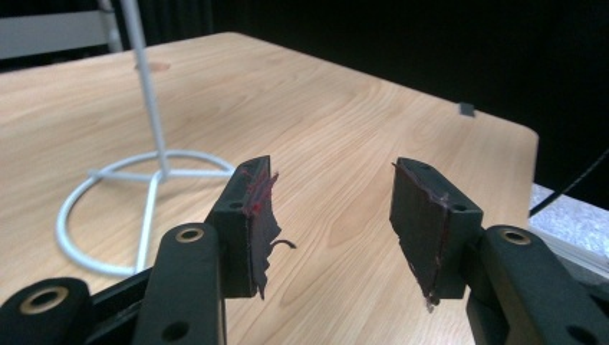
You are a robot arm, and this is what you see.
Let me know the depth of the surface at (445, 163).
Looks like 13.5 inches.

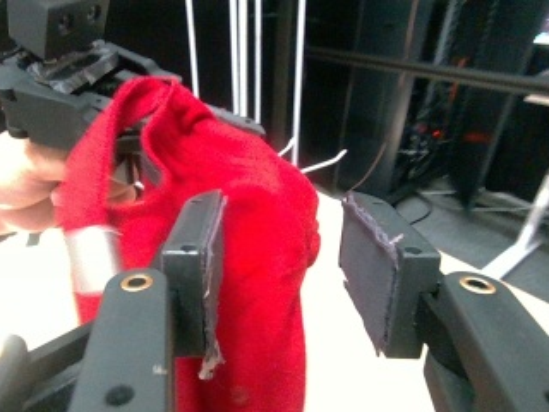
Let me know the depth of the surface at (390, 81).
Looks like 67.3 inches.

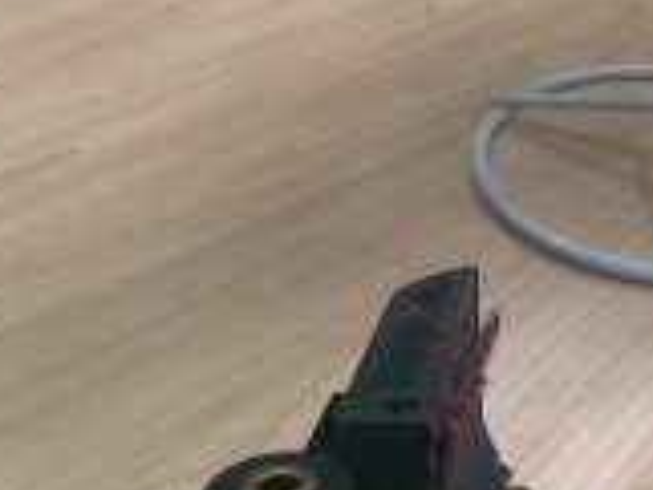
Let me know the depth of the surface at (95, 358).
Looks like 10.0 inches.

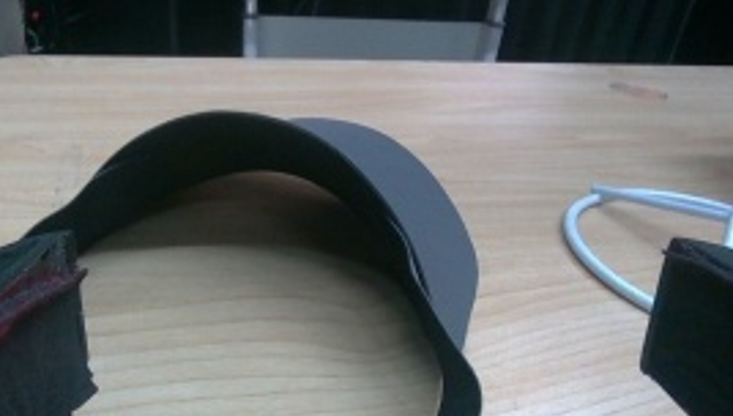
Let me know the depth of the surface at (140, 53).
Looks like 65.9 inches.

